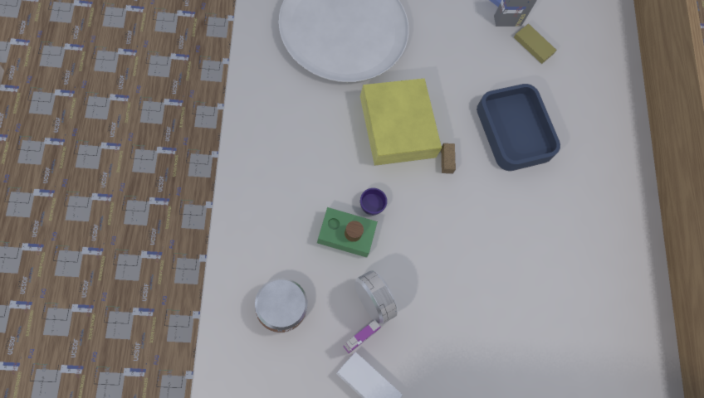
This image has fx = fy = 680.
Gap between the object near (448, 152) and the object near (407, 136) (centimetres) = 1
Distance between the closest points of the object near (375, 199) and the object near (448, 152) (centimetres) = 12
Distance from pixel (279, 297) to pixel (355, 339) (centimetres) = 14
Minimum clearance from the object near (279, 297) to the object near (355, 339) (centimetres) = 8
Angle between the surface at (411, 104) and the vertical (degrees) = 90
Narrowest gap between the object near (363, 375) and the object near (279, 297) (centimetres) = 10
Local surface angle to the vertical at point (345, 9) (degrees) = 90
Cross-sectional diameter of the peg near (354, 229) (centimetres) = 3
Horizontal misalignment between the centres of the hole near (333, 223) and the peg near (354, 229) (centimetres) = 4
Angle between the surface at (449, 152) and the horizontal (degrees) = 0
